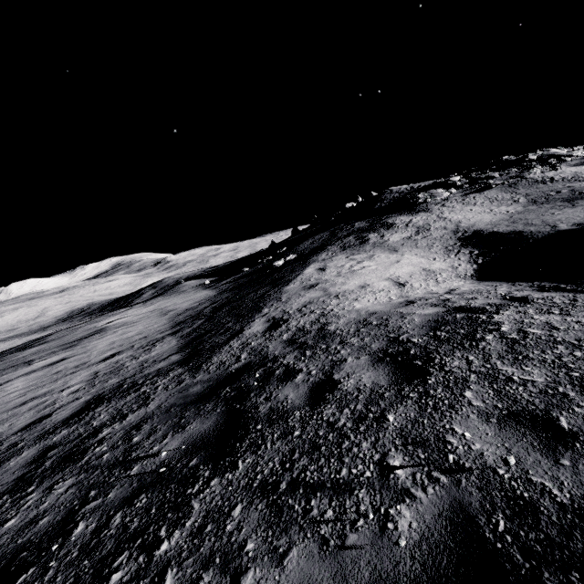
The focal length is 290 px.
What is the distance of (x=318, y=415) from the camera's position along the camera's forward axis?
3023mm

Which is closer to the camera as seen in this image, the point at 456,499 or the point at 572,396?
the point at 456,499

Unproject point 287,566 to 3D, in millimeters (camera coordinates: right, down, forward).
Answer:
(-23, 1553, 1653)

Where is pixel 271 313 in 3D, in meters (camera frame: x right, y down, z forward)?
(-0.57, 0.60, 8.11)

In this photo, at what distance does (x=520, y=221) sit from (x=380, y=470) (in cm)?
1620

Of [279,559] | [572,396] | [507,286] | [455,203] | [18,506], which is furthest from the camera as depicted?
[455,203]

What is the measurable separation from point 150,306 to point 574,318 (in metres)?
22.9

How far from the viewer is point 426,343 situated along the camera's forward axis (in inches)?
154

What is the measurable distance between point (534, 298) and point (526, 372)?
3067mm

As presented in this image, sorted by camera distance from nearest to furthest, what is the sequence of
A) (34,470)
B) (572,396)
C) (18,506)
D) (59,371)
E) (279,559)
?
(279,559), (572,396), (18,506), (34,470), (59,371)

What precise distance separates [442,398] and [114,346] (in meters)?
11.5

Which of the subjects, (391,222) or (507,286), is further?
(391,222)

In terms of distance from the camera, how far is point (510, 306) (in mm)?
4660

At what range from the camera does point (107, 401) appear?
5570mm

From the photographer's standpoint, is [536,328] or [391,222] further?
[391,222]

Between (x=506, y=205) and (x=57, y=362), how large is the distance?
2394 centimetres

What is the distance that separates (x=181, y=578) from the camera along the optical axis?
1.78 meters

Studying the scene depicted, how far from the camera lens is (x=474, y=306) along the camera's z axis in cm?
507

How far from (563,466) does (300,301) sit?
6.97 metres

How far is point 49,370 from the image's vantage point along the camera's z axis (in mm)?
9578

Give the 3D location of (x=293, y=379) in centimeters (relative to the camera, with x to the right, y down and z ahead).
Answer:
(2, 122, 408)

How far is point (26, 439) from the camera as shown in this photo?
16.1ft

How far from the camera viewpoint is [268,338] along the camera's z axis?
6.39 meters
